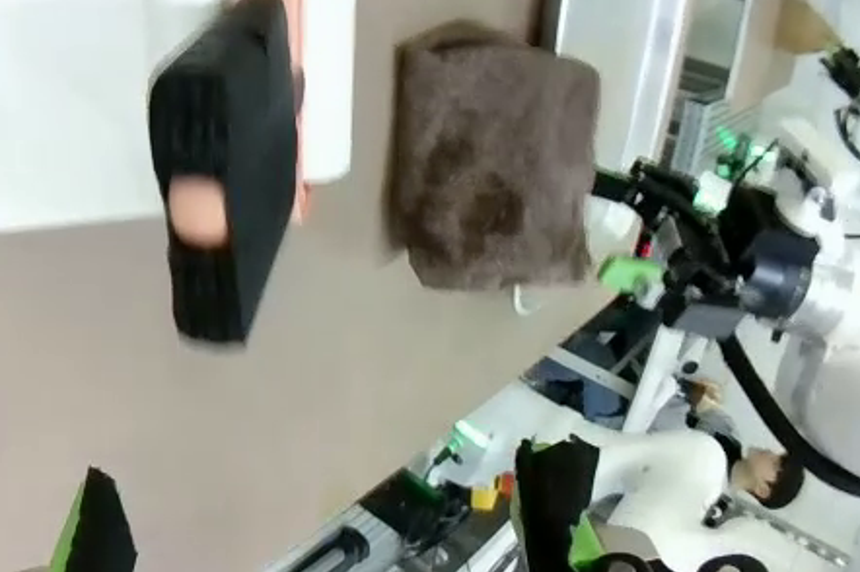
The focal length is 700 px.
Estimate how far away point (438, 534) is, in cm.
112.6
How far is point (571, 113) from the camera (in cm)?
40.0
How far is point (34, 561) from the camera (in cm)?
34.2
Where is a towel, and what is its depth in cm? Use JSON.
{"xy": [495, 156], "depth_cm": 41.7}
